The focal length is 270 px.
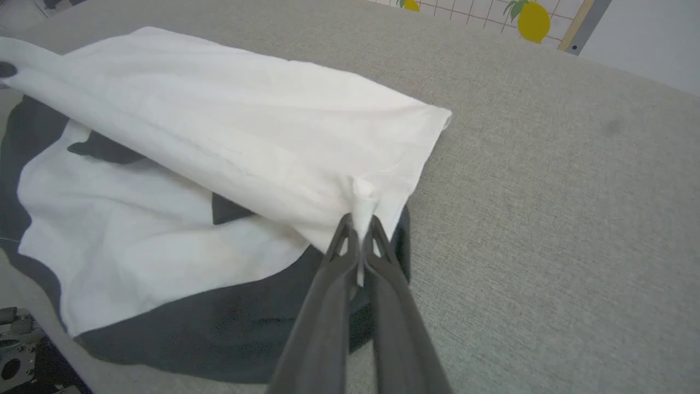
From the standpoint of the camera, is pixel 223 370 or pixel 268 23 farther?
pixel 268 23

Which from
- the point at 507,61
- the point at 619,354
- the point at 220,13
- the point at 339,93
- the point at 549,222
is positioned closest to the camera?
the point at 619,354

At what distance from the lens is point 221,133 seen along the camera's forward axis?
0.163m

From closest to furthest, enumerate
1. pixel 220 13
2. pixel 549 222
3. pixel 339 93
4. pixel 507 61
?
pixel 549 222, pixel 339 93, pixel 507 61, pixel 220 13

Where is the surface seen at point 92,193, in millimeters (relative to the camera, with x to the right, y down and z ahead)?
(-181, -1, 183)

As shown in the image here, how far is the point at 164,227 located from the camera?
16.7cm

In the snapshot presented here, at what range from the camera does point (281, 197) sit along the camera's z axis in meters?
0.144

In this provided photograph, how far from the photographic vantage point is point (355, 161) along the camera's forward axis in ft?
0.554

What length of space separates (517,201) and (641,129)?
5.96 inches

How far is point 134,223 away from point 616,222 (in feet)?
1.003

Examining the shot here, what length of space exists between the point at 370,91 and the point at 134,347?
0.220 m

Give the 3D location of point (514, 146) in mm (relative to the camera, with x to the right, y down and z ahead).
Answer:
(123, -36, 198)

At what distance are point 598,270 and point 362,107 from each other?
0.182 metres

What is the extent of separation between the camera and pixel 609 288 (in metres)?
0.144

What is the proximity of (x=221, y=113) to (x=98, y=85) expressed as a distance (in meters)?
0.088

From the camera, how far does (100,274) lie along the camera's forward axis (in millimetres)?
156

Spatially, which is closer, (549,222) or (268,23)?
(549,222)

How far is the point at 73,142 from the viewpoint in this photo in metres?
0.211

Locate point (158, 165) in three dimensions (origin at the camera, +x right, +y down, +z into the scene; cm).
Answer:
(-14.0, -2.2, 19.6)

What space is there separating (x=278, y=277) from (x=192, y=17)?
0.369 meters

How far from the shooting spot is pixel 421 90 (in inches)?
9.26

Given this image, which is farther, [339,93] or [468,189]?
[339,93]

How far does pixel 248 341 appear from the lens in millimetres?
130
